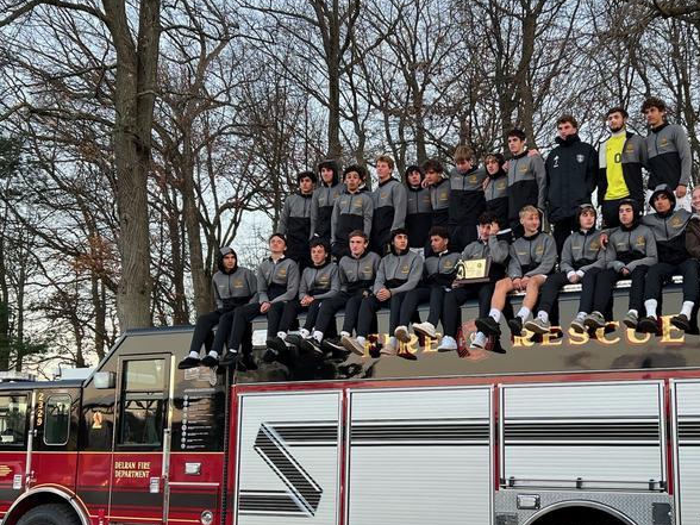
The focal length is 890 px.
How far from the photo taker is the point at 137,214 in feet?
52.8

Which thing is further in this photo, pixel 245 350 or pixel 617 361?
pixel 245 350

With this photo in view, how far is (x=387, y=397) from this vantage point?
27.1 ft

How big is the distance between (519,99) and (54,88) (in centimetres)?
957

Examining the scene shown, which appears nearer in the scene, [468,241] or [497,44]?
[468,241]

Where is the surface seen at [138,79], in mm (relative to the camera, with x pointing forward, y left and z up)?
(17147, 3839, 3335)

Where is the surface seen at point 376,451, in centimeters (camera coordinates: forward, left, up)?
(817, -25, -176)

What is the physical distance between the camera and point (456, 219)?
10.1 m

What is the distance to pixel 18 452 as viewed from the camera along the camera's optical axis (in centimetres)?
1042

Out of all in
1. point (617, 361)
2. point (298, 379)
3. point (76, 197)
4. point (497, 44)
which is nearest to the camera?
point (617, 361)

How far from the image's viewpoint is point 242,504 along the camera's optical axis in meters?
8.83

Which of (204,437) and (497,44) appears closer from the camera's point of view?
(204,437)

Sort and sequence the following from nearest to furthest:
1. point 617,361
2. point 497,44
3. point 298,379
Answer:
point 617,361
point 298,379
point 497,44

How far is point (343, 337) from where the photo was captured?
856cm

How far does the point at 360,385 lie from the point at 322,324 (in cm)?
78

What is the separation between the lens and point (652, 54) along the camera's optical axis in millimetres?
17858

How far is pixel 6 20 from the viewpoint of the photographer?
54.2 ft

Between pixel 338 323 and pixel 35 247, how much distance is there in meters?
20.7

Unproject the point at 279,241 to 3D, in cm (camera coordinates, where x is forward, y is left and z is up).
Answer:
(1019, 78, 23)

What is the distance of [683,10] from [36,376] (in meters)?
9.92

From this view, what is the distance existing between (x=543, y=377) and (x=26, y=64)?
50.2 ft

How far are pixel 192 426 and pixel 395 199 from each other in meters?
3.48

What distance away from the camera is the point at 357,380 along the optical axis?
8488 millimetres
